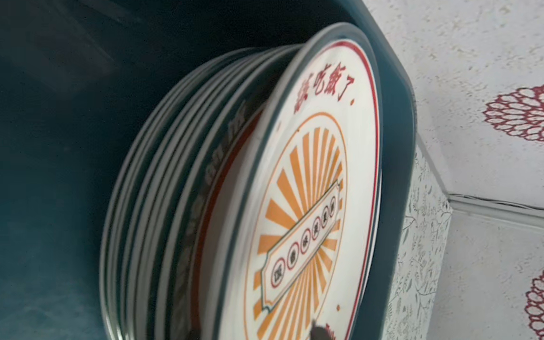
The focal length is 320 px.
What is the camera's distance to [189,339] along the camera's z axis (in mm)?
79

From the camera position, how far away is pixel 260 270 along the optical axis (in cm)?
10.7

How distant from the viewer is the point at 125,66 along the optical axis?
0.422 ft

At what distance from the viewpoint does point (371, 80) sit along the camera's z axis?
6.48 inches

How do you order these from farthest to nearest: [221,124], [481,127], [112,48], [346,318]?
[481,127] > [346,318] > [112,48] > [221,124]

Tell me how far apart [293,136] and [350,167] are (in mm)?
75

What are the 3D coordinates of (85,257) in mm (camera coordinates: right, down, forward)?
(-77, 34, 129)

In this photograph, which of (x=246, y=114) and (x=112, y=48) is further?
(x=112, y=48)

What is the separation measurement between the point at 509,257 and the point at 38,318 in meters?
0.97

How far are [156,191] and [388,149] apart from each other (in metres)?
0.18

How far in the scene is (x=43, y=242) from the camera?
116mm

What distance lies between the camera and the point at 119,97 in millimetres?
129

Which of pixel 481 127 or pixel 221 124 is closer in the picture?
pixel 221 124

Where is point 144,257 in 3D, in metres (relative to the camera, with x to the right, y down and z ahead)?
(-0.037, 0.024, 0.093)

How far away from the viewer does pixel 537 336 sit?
29.23 inches

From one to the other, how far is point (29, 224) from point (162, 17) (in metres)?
0.09

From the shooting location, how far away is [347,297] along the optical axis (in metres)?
0.20

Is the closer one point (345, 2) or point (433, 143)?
point (345, 2)

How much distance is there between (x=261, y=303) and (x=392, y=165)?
0.16 meters

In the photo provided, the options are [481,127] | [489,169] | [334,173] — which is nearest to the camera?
[334,173]

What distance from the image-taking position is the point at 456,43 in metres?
0.36

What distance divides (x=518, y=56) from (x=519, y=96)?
0.09 metres

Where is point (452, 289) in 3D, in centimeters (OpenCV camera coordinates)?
(46.1, 28.8, 84.7)
